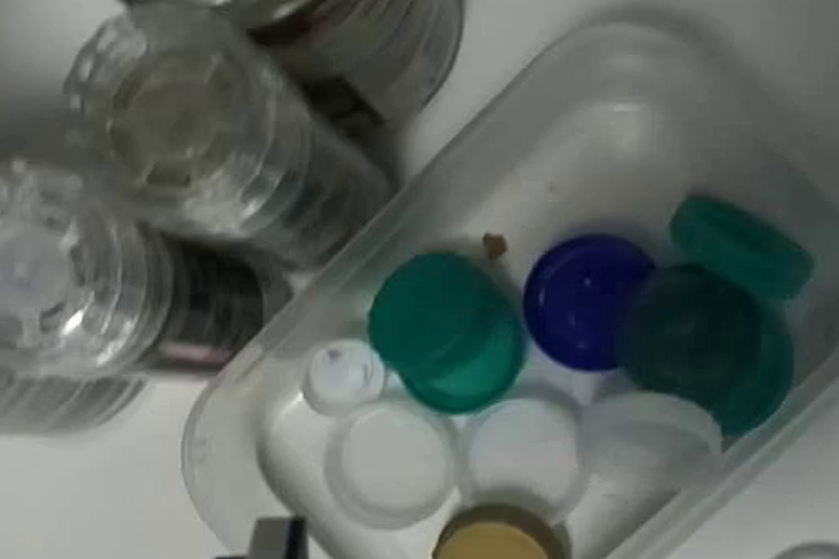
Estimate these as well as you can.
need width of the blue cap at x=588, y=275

3.0 cm

